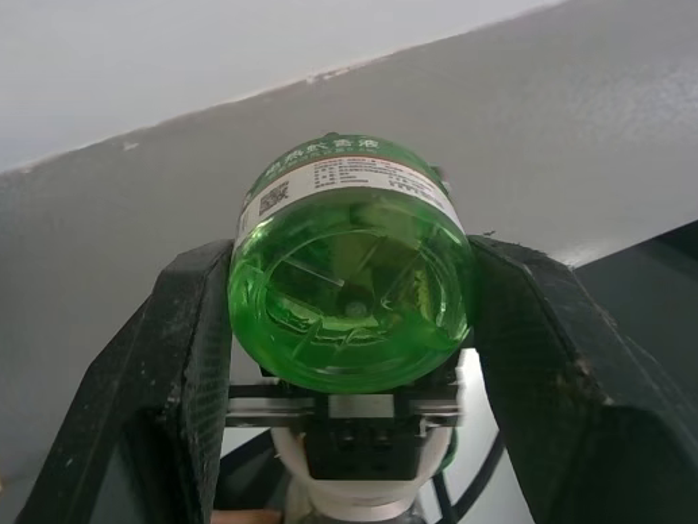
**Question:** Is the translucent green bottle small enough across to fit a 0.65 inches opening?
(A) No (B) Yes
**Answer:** (A) No

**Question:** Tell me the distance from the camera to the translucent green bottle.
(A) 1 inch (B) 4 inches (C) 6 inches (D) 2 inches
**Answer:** (B) 4 inches

